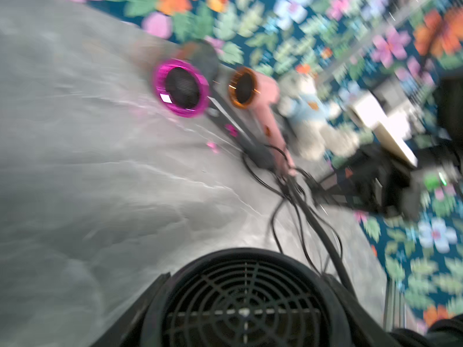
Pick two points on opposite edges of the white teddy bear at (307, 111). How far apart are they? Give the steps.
Physical span ≈ 27.3 cm
Edges: (285, 74), (333, 154)
Span in pixels = √((333 - 285)² + (154 - 74)²) = 93 px
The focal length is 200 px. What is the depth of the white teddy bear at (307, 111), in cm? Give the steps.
Depth = focal length × physical span / span in pixels = 200 × 27.3 / 93 = 58.7 cm
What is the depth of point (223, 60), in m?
0.469
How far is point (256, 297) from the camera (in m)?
0.075
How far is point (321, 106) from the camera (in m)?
0.593
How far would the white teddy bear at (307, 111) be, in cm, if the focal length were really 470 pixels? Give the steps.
Depth = focal length × physical span / span in pixels = 470 × 27.3 / 93 = 138.0 cm
